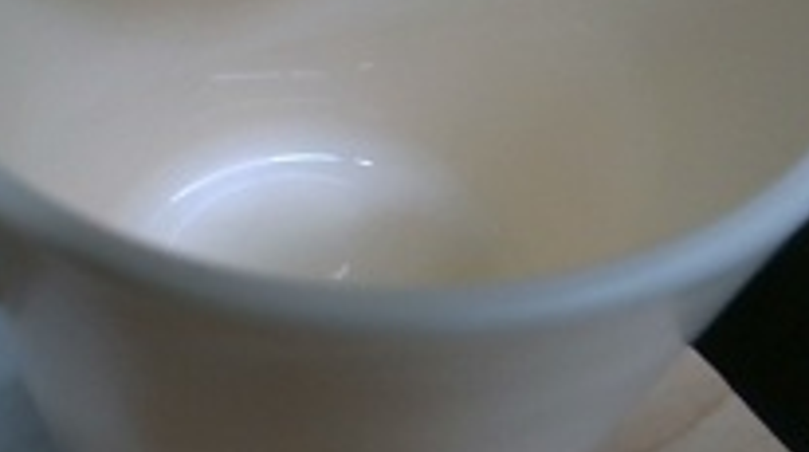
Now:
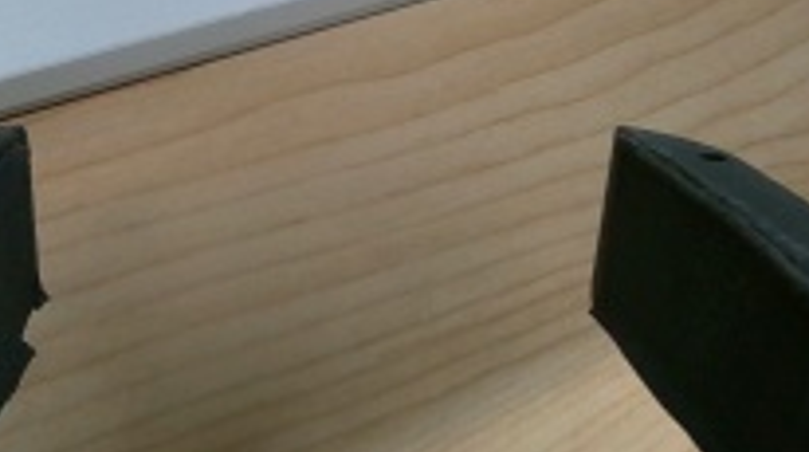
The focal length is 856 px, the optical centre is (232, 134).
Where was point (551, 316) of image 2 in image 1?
out of view
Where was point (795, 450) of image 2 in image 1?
on the gripper
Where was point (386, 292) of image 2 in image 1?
out of view
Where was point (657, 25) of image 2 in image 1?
out of view
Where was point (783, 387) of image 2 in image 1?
on the gripper
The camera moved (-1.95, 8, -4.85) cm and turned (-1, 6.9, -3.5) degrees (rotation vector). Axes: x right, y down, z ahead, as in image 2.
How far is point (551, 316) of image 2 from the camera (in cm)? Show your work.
Match in image 1: out of view, so can't triangulate
Depth by eye ≈ 16.0 cm
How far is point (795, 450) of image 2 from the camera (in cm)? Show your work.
Match in image 1: it moves with the camera, so can't triangulate
Depth by eye ≈ 6.8 cm
